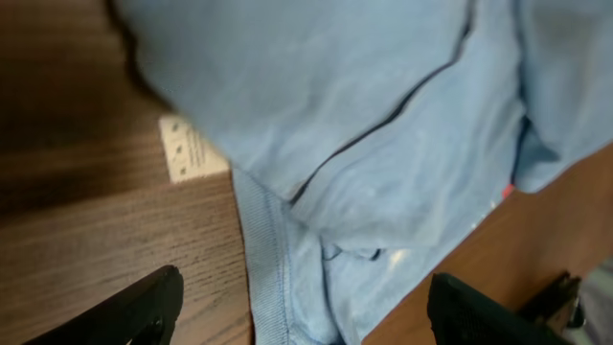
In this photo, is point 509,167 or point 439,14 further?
point 509,167

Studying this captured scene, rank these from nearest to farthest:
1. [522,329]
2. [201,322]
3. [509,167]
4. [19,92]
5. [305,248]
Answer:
[522,329] → [19,92] → [201,322] → [305,248] → [509,167]

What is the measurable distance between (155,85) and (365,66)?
0.103m

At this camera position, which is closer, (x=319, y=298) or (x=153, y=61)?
(x=153, y=61)

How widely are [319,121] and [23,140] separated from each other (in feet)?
0.379

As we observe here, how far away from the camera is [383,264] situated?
220mm

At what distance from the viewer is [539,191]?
33.4 cm

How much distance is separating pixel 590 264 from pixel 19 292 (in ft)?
2.422

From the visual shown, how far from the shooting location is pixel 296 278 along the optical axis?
179mm

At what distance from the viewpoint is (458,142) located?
0.228 metres

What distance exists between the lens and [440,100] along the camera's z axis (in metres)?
0.205

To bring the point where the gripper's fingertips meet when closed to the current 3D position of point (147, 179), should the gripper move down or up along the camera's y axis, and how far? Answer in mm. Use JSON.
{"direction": "up", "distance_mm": 31}

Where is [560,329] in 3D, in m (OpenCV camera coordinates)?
(0.330, 0.203, 0.402)

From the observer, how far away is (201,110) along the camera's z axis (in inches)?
5.01

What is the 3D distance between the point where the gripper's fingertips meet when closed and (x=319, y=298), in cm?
10.8

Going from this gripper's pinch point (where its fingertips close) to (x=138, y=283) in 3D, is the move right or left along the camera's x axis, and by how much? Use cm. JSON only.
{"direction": "left", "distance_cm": 4.2}

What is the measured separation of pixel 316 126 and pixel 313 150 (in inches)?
0.49

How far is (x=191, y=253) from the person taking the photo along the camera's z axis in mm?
142

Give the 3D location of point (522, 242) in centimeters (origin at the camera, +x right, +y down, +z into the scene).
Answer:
(24.3, 7.9, 34.9)

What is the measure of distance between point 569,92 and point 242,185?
0.256 metres

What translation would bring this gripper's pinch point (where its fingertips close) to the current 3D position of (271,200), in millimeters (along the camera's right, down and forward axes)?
(-17, -20, 61)

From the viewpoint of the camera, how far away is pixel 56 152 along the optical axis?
0.106m

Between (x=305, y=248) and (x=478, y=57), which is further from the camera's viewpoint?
(x=478, y=57)

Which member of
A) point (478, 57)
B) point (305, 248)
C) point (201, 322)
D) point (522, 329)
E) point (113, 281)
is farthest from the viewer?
point (478, 57)

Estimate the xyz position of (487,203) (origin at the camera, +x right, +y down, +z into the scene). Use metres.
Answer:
(0.161, 0.027, 0.278)

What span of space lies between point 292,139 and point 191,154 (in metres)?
0.048

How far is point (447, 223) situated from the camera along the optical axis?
25.1cm
